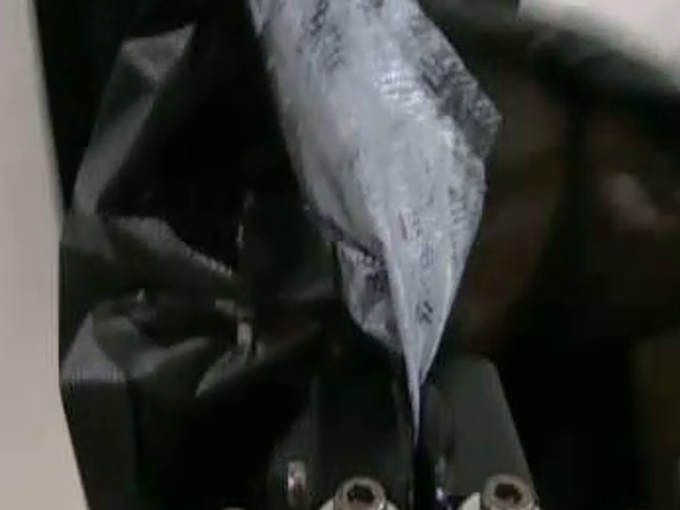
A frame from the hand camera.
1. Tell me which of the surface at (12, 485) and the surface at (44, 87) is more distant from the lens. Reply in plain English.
The surface at (12, 485) is further away.
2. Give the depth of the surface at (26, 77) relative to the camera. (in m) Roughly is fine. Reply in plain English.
Around 0.35 meters.
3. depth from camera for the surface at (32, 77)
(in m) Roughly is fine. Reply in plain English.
Maybe 0.36 meters.
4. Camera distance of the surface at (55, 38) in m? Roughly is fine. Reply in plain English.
Looks like 0.34 meters.
